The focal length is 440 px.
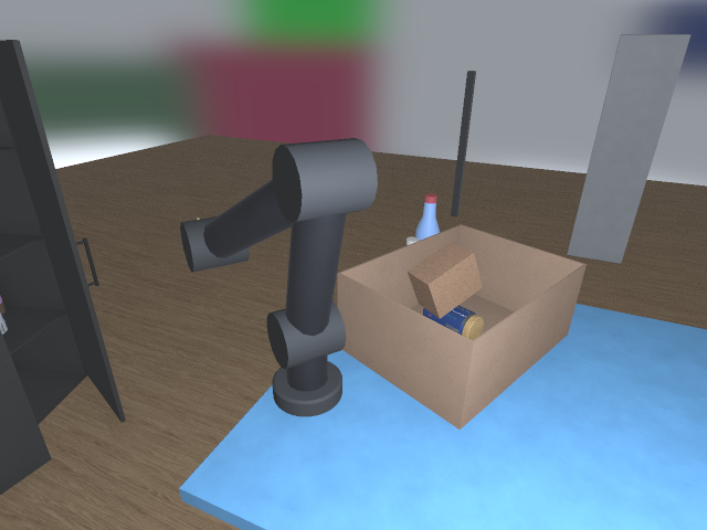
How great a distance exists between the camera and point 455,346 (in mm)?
671

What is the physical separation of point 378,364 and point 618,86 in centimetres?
238.9

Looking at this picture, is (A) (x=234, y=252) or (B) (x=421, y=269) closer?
(A) (x=234, y=252)

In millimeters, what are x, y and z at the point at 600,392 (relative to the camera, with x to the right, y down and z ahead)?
(445, 230, 802)

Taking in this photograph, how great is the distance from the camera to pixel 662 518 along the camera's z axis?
586 millimetres

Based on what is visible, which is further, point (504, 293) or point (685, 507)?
point (504, 293)

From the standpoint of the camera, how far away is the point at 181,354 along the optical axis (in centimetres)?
187.8

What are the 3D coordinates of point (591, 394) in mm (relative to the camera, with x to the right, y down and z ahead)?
(426, 232, 796)

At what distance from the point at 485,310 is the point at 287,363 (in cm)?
54.7

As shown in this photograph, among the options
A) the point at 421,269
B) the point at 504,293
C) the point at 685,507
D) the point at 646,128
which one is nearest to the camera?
the point at 685,507

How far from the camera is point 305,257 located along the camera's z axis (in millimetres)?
593

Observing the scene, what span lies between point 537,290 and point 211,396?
1.23 m

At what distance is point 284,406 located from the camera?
29.06 inches

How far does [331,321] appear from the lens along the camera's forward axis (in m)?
0.71

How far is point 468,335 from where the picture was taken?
89.6 centimetres

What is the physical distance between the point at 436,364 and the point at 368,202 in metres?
0.31

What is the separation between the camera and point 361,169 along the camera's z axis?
52.8 cm

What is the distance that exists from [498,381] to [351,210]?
42.4cm

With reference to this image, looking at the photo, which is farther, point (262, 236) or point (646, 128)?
point (646, 128)

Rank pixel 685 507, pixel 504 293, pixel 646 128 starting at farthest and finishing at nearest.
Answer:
pixel 646 128 > pixel 504 293 > pixel 685 507

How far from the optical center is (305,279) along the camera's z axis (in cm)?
61.6

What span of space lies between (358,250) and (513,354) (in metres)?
2.15

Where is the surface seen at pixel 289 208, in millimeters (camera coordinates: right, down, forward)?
(-77, -69, 538)
